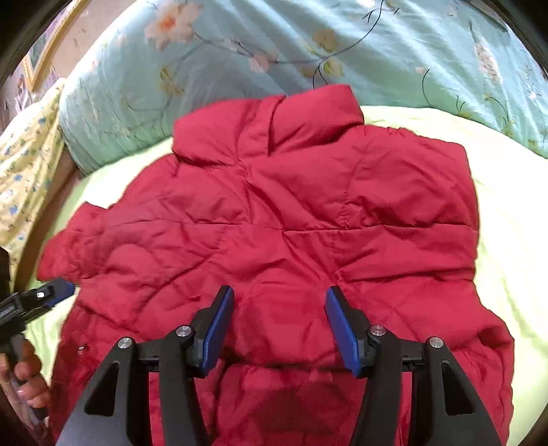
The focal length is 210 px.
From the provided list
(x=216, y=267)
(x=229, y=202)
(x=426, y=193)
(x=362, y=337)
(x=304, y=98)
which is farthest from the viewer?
(x=304, y=98)

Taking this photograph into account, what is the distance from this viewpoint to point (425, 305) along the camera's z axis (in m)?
0.10

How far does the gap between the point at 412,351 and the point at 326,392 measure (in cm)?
5.6

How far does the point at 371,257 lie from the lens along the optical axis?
0.415ft

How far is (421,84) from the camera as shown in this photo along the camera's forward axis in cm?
20.5

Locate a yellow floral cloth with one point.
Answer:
(23, 165)

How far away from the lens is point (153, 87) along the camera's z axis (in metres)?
0.27

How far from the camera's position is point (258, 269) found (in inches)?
5.62

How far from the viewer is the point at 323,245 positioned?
143 mm

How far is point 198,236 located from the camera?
15.7 centimetres

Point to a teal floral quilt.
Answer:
(274, 45)

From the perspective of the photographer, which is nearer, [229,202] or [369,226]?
[369,226]

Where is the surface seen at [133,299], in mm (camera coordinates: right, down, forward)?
(-118, 53, 138)

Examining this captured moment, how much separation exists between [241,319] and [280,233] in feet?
0.22

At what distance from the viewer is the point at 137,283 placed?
142 mm

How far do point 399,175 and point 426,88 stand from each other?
0.25 metres

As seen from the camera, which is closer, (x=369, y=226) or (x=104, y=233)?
(x=369, y=226)

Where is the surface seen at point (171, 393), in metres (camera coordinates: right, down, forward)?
(-0.030, 0.045, 0.042)
